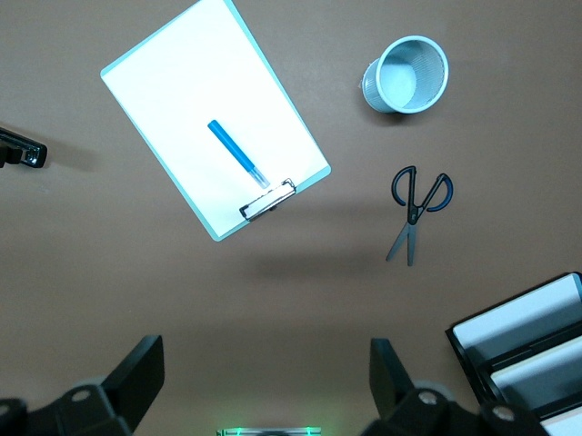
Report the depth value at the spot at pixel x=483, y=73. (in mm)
Maybe 520 mm.
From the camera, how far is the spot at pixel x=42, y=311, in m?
It's 0.603 m away.
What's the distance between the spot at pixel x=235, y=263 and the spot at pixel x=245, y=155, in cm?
approx 17.8 cm
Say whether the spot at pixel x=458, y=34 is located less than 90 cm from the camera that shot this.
yes
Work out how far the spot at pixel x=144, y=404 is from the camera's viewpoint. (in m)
0.131 m, roughly.
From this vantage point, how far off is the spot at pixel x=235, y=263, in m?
About 0.584 m from the camera.
